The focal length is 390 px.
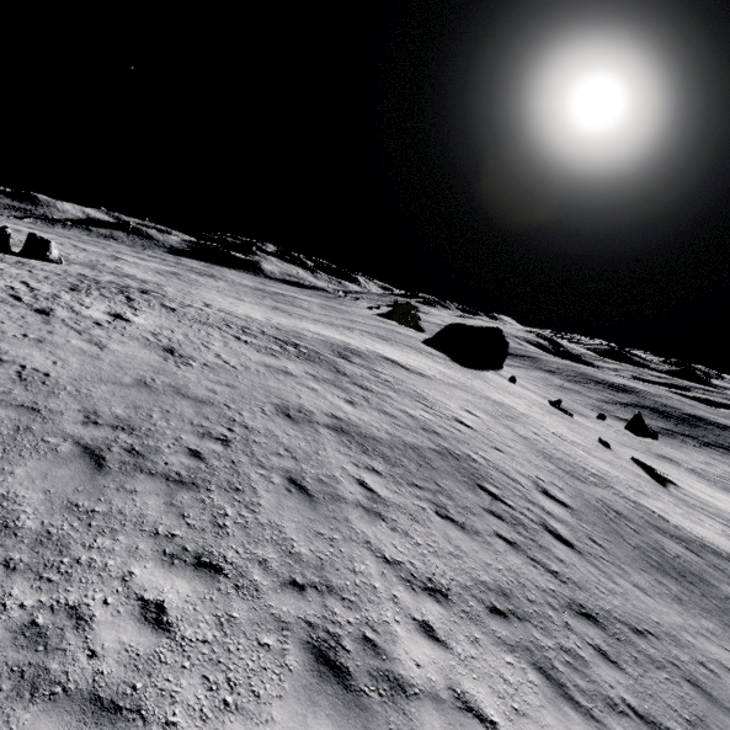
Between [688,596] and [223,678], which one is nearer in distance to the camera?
[223,678]

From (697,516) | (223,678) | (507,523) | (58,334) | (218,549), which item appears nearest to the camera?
(223,678)

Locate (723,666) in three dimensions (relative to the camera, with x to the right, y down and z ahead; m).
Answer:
(8.27, 6.99, 9.18)

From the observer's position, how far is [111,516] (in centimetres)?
617

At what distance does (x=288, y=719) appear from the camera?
4.30 meters

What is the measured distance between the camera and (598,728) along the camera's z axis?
6054 millimetres

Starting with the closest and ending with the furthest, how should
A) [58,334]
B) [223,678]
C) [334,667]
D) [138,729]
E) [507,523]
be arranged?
[138,729] → [223,678] → [334,667] → [507,523] → [58,334]

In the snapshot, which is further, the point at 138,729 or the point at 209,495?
the point at 209,495

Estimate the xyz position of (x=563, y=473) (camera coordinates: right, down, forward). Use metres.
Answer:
(8.93, 4.93, 17.93)

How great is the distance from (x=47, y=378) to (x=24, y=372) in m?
0.57

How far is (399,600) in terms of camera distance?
21.9ft

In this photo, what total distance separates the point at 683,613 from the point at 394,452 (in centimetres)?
896

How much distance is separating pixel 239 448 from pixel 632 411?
90.6 meters

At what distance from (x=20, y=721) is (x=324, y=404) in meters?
11.7

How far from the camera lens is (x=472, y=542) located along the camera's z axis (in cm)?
959

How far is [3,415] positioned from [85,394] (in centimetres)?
190

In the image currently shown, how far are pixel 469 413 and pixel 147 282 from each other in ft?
117

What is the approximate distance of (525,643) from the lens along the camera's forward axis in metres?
7.09

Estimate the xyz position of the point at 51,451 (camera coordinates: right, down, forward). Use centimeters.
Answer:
(-588, 163, 720)

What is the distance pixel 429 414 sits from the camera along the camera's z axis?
18694 mm

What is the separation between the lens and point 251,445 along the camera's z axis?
9.93 meters

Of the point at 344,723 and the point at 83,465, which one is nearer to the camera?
the point at 344,723

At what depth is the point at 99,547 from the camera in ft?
18.2
